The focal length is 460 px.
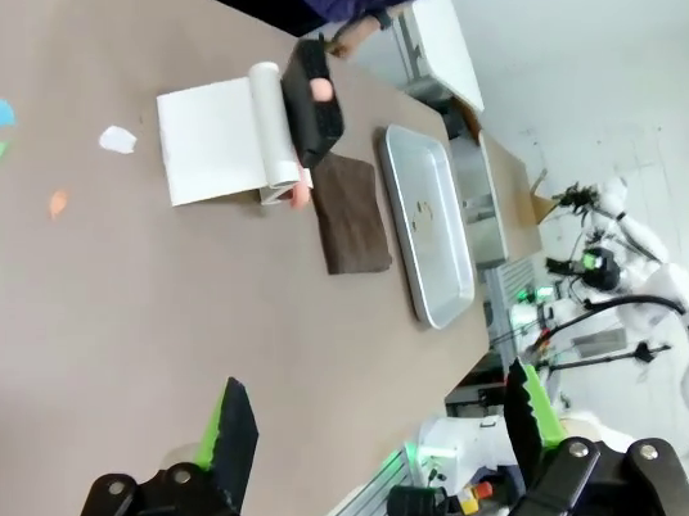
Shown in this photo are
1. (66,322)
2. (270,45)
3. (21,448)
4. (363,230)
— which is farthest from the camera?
(363,230)

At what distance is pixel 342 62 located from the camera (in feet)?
2.32

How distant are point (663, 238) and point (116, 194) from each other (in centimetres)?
414.6

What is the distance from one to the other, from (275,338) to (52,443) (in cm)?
25.1

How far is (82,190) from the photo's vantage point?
0.31 m

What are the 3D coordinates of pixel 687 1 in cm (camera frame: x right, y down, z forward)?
(259.9, -200.0, 246.8)

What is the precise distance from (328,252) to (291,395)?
7.36 inches

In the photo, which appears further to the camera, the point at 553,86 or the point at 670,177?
the point at 553,86

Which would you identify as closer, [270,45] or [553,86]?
[270,45]

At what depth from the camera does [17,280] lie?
252mm

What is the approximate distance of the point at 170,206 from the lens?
1.238 ft

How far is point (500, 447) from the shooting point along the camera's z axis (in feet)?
2.96

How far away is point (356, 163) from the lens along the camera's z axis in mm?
660

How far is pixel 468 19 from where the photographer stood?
315.2 centimetres

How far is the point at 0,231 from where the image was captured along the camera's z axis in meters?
0.25

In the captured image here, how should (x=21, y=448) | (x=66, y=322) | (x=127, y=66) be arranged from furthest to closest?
(x=127, y=66), (x=66, y=322), (x=21, y=448)

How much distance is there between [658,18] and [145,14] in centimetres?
401.0

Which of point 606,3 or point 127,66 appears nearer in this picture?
point 127,66

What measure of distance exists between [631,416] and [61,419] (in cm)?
431.6

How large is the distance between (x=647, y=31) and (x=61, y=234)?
4321mm

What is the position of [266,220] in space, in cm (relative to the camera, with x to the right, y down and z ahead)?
(-8.2, -4.0, 48.3)

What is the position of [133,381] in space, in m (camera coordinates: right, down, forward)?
(-0.159, 0.092, 0.315)

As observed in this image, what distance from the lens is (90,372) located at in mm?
287
